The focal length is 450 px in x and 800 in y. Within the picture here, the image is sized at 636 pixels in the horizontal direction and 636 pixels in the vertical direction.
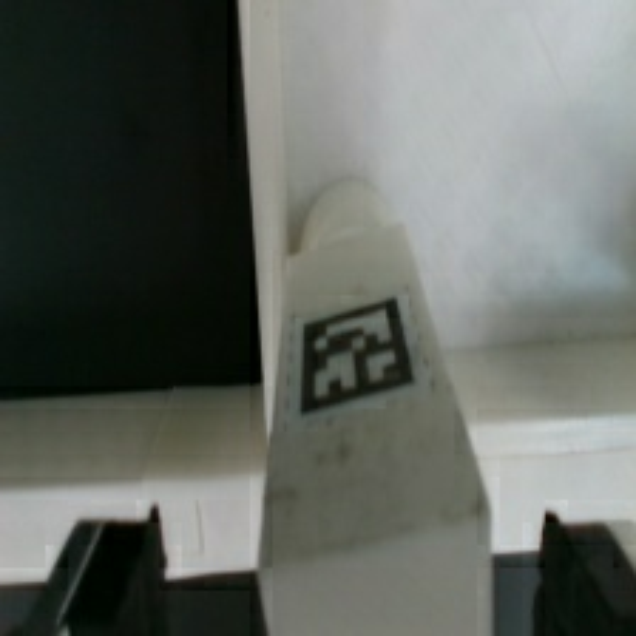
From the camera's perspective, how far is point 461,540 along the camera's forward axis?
0.06m

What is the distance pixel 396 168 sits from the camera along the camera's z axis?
0.448ft

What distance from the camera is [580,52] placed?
0.424 ft

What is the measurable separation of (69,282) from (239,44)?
72mm

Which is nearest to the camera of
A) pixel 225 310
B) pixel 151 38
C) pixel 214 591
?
pixel 151 38

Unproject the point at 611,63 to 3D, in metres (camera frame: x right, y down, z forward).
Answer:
(0.084, -0.041, 0.130)

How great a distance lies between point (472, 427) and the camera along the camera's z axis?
12.8 cm

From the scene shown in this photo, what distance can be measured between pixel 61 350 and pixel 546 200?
161 mm

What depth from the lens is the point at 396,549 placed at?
62 millimetres

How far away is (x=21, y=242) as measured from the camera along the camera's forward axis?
0.14 m

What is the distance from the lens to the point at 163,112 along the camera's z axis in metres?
0.13

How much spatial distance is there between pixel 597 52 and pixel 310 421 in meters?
0.11

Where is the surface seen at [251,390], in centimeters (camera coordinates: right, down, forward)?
(-2.5, 1.5, 15.5)

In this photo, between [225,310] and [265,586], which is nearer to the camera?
[265,586]

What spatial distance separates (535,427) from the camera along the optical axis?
12.9 cm

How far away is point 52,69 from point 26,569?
0.286 feet

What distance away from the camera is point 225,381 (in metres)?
0.16

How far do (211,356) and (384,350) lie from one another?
83mm

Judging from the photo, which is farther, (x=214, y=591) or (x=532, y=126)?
(x=214, y=591)

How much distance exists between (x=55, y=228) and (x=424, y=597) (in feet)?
0.43

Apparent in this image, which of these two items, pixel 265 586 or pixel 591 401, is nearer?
pixel 265 586

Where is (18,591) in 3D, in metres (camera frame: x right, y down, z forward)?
(-0.122, 0.063, 0.180)

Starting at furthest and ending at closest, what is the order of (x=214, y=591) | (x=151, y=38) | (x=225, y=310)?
(x=214, y=591) → (x=225, y=310) → (x=151, y=38)
